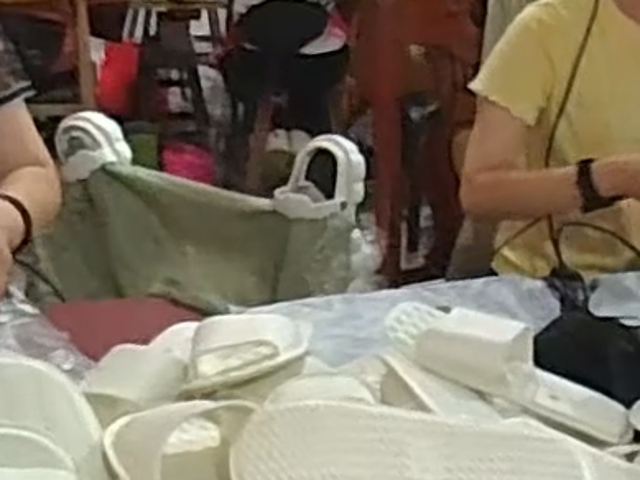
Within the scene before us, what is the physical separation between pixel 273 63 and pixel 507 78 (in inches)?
46.93

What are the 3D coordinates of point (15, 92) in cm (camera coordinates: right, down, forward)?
(-36.1, -17.5, 123.6)

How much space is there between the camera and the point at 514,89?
1317 millimetres

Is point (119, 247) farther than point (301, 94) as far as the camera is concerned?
No

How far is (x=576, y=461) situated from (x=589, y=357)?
0.977 ft

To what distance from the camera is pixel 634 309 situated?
1129 millimetres

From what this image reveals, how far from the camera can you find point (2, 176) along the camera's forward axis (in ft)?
4.03

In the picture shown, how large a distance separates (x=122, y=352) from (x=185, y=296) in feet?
0.61

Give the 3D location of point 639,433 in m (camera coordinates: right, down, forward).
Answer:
(0.270, 0.164, 0.827)

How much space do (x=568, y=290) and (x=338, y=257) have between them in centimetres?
31.7

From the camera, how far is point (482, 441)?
2.335ft

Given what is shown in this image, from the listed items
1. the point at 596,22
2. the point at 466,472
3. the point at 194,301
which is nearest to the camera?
the point at 466,472

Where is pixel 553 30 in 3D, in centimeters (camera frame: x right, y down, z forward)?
(30.2, -27.1, 128.3)

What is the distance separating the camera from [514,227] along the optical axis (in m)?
1.42

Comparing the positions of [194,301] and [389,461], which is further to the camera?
[194,301]

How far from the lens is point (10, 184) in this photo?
1186 mm

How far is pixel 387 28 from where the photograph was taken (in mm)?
1502

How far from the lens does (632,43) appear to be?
1.26 m

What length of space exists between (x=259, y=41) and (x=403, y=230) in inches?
37.80

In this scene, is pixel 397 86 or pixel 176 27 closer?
pixel 397 86

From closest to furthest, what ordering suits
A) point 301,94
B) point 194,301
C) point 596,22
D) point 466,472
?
point 466,472, point 194,301, point 596,22, point 301,94

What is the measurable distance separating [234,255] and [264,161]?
1.26 meters

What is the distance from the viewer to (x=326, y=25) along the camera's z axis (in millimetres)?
2397
